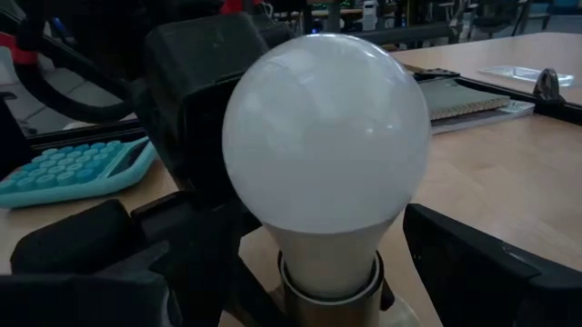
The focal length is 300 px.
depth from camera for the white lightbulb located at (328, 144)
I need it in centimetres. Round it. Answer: 7
